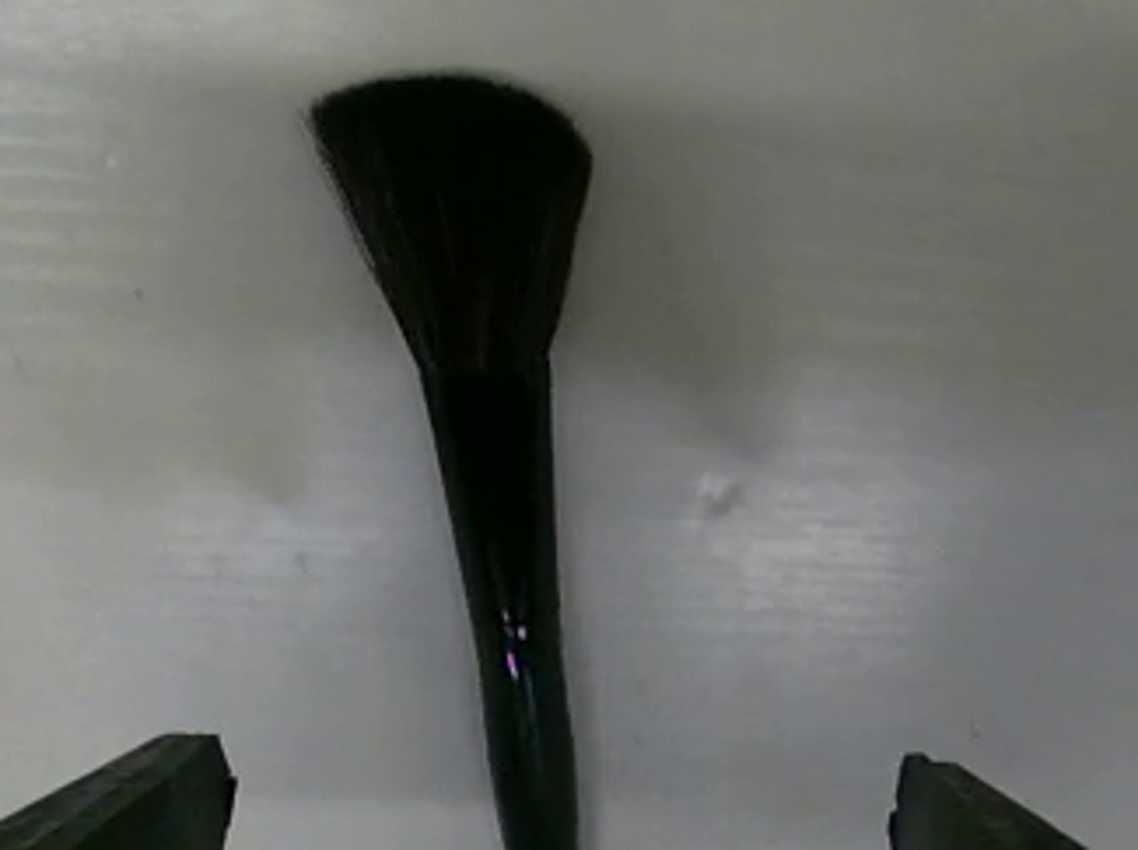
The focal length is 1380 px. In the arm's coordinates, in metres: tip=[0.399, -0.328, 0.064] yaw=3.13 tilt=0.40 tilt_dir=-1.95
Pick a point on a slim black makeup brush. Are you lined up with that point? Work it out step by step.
Slim black makeup brush: at (505, 613)
Spot straight below the gripper: (520, 614)
Gap right in the picture ≈ -0.002 m
Gap up in the picture ≈ 0.000 m
Picture right, in the arm's axes = (cos(yaw), sin(yaw)) = (cos(3.13), sin(3.13)) = (-1.000, 0.012)
Picture up, in the arm's axes = (-sin(yaw), cos(yaw)) = (-0.012, -1.000)
Move = gap right * picture right + gap up * picture up = -0.002 * (-1.000, 0.012) + 0.000 * (-0.012, -1.000) = (0.002, 0.000) m
Target = tip + move = (0.399, -0.328) + (0.002, 0.000) = (0.401, -0.328) m
Length of the move = sqrt(0.002^2 + 0.000^2) = 0.002 m
Lined up (within 0.02 m)? 0.002 < 0.02, so yes
